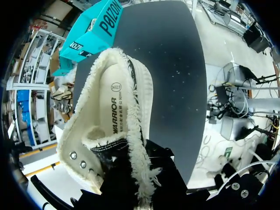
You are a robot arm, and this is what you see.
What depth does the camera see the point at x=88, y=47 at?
31.0 centimeters.
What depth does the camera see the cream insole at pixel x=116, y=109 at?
11.0 centimeters.
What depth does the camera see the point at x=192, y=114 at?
27.6 centimeters.
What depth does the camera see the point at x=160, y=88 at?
30.5 centimeters.
